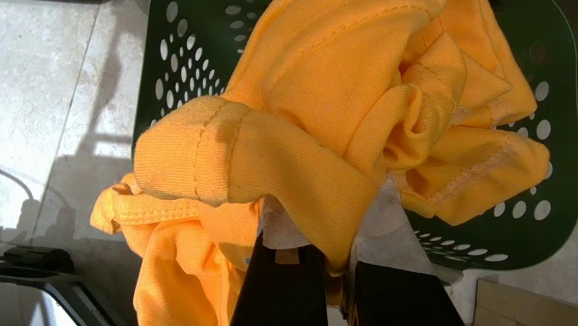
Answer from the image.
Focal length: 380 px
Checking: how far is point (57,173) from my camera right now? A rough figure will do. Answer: 61cm
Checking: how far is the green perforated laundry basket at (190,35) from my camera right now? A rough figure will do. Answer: 41cm
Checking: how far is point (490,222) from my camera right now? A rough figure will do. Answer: 43cm
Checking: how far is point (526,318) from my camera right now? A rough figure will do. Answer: 48cm
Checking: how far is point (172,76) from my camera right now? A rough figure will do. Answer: 39cm
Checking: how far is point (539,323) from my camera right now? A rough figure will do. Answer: 46cm
